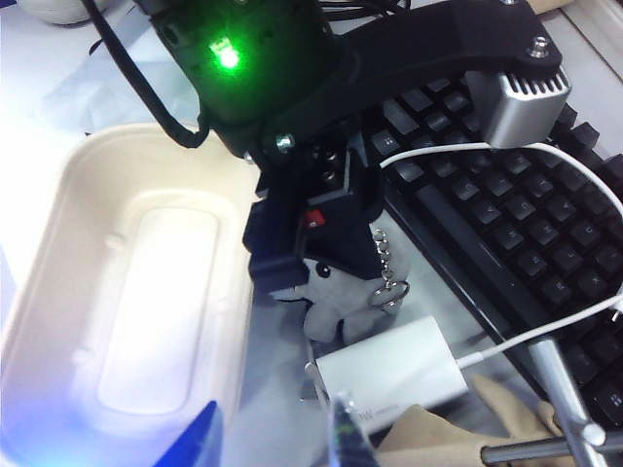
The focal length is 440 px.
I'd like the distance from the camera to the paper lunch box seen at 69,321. 9.7 inches
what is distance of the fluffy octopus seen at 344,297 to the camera 9.3 inches
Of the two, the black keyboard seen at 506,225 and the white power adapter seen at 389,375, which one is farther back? the black keyboard
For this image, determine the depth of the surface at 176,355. 9.9 inches
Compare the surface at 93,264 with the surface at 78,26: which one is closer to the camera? the surface at 93,264
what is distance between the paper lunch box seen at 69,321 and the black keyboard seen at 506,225 10.1 inches
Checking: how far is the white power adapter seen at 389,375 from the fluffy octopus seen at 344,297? 1.8 inches
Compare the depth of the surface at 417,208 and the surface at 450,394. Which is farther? the surface at 417,208
